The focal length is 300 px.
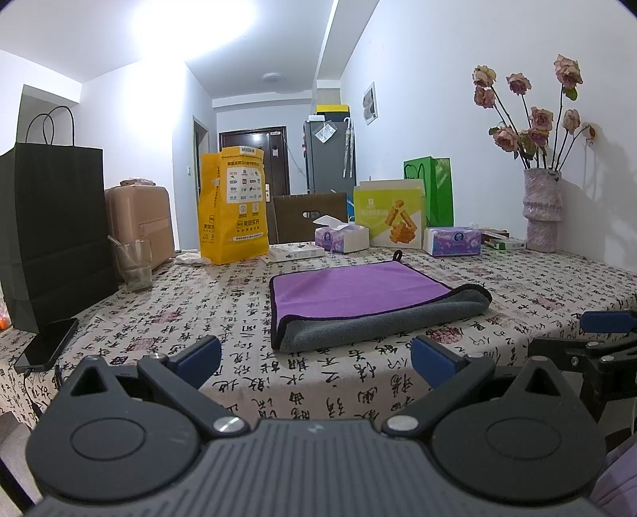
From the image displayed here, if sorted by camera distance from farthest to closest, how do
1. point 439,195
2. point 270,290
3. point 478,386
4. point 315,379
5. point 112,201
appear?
point 439,195
point 112,201
point 270,290
point 315,379
point 478,386

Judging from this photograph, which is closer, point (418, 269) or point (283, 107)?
point (418, 269)

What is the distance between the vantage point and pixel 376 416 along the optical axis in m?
0.268

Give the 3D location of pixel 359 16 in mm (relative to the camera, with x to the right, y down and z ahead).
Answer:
(387, -2270, 1980)

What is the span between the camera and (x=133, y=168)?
8.651ft

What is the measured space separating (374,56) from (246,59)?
6.029 feet

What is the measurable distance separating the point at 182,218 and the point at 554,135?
10.867ft

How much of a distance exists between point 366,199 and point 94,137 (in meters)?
3.381

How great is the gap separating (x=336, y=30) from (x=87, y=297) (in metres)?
3.106

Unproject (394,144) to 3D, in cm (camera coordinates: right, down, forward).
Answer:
(60.0, -93.2, 210.4)

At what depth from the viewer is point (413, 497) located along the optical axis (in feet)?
0.121

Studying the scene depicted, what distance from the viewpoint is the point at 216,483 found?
0.040m

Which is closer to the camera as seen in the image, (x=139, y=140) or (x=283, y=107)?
(x=139, y=140)

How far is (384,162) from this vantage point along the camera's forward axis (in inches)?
94.72

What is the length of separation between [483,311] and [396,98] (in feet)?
6.611

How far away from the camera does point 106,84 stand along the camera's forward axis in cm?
235.5

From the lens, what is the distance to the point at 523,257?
2.078 feet

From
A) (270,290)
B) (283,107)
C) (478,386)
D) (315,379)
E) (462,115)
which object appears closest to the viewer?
(478,386)

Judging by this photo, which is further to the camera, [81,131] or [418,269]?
[81,131]

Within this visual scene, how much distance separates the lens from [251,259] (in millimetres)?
806

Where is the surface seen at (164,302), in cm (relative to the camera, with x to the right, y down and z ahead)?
(-27.8, 6.8, 49.0)

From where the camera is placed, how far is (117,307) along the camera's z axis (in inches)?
18.34

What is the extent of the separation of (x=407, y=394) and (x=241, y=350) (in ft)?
0.608
